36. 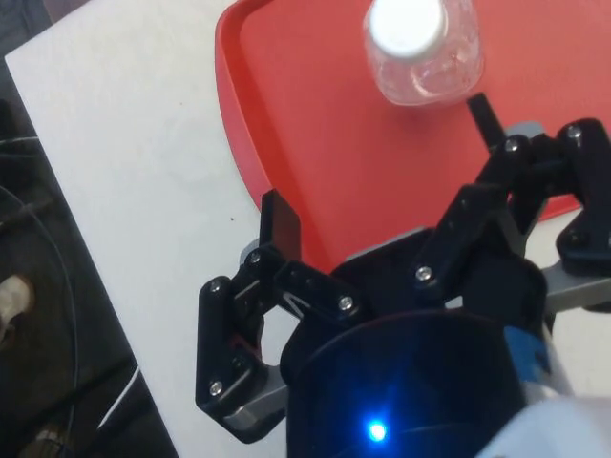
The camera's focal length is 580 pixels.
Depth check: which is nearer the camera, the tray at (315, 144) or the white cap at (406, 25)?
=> white cap
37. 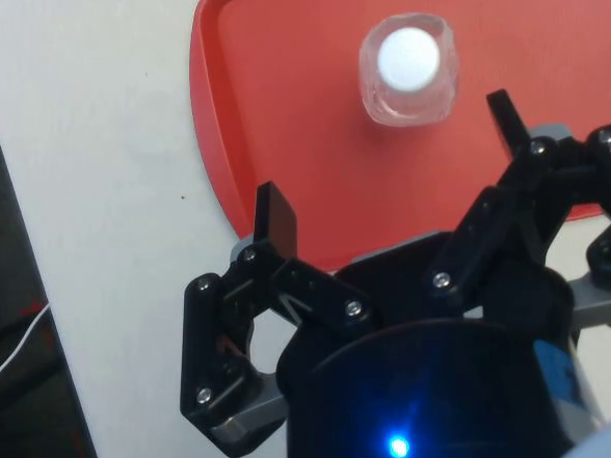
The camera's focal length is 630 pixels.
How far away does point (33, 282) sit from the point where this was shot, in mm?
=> 1493
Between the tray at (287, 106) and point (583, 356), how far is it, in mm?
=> 340
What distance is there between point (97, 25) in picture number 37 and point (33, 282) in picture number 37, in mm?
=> 1064
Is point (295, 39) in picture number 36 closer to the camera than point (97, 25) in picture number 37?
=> yes
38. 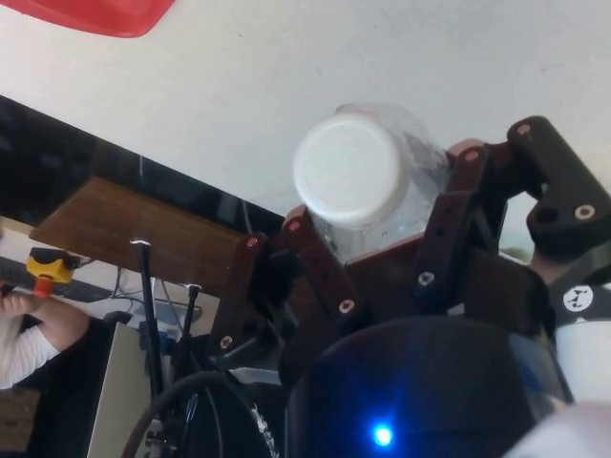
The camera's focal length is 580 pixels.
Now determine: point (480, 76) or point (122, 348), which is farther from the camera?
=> point (122, 348)
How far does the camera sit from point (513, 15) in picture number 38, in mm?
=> 481
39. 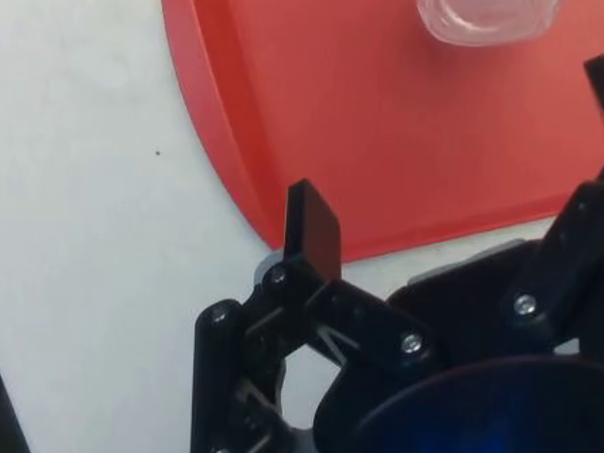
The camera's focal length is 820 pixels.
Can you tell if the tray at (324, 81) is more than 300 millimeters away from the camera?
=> yes
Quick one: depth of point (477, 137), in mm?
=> 493
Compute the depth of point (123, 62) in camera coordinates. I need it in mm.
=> 532
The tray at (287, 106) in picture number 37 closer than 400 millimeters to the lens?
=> no
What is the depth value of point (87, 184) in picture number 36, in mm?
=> 585
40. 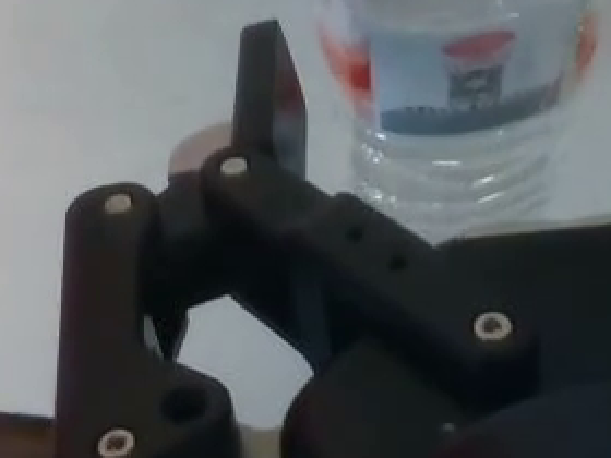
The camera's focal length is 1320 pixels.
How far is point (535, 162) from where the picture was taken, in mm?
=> 319
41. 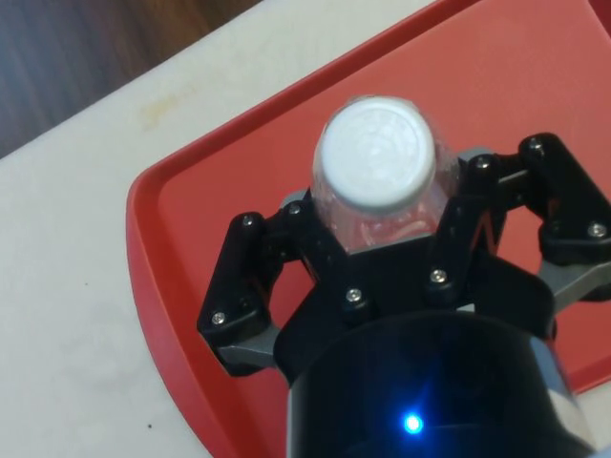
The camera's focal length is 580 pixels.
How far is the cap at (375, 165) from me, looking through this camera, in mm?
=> 171
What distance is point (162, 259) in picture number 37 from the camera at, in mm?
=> 606
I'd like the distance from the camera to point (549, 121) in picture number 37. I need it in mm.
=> 528
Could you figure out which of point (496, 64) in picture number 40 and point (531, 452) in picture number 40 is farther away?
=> point (496, 64) in picture number 40
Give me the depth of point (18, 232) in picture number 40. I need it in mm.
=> 514
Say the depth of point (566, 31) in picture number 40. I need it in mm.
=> 260
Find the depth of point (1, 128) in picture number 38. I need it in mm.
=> 1302
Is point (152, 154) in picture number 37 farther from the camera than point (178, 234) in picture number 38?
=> no
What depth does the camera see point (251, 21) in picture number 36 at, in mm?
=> 503
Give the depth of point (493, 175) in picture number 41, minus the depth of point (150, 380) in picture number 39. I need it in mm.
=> -400
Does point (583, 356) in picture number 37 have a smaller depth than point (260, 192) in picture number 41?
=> no
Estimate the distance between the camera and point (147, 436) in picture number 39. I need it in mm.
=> 587
